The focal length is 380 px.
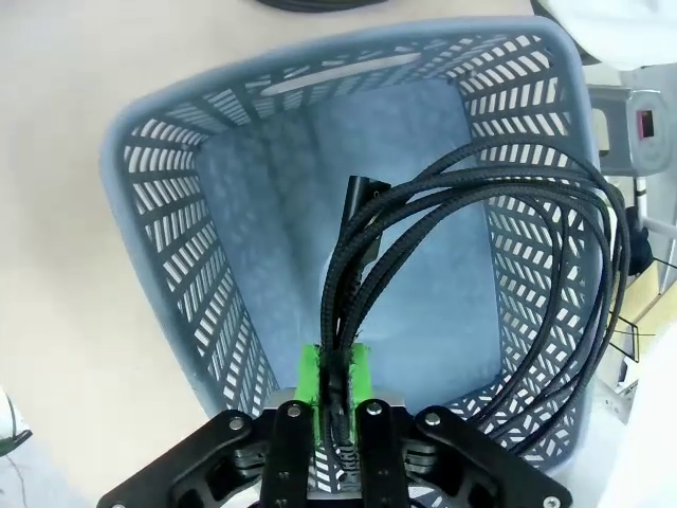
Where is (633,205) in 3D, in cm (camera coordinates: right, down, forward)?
(128.6, -25.1, 130.5)

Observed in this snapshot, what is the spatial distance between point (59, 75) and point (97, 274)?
162 mm

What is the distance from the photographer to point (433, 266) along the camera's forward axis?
0.297 metres

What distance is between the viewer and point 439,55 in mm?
178

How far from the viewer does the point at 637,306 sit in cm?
128.2

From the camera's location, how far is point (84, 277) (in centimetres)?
26.0

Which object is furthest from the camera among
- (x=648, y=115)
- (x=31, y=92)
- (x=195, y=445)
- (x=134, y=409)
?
(x=648, y=115)

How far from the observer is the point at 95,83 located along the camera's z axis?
0.721 feet

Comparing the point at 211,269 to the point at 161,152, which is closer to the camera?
the point at 161,152

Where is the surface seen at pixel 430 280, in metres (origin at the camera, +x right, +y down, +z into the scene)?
(0.073, 0.014, 0.301)

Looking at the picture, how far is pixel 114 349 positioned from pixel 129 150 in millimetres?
214

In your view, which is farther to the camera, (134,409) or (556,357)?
(134,409)

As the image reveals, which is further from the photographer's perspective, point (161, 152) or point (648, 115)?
point (648, 115)

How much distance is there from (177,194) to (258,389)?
0.462ft

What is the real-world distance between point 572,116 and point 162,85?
0.259 m

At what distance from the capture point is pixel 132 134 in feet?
0.438

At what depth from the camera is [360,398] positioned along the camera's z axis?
0.110 metres

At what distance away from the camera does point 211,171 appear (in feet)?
0.819

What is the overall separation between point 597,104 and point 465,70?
1000 millimetres

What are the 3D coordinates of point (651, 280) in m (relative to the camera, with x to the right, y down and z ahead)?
(1.396, 0.079, 1.299)

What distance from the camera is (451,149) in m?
0.272

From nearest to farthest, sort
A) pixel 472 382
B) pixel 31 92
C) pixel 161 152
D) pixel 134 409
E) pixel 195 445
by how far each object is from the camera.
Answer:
1. pixel 195 445
2. pixel 161 152
3. pixel 31 92
4. pixel 134 409
5. pixel 472 382

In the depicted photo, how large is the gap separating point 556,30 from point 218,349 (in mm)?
239
